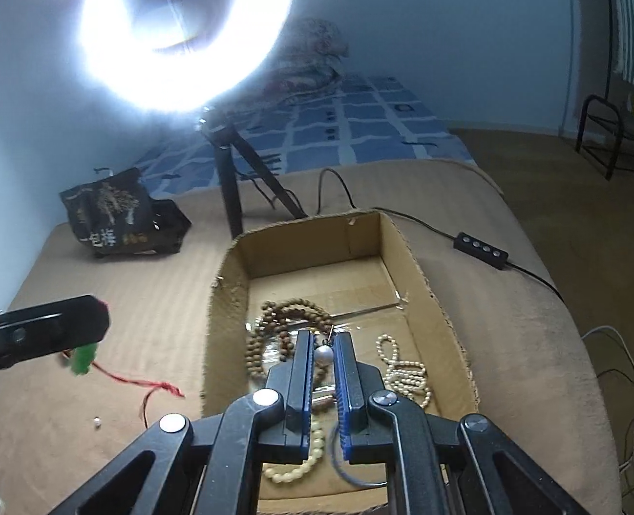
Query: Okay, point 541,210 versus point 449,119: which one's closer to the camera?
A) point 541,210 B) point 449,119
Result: A
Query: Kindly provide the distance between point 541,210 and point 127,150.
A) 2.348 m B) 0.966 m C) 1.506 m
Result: C
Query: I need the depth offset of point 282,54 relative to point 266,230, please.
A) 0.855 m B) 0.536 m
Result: B
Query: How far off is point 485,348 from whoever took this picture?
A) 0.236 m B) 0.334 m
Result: A
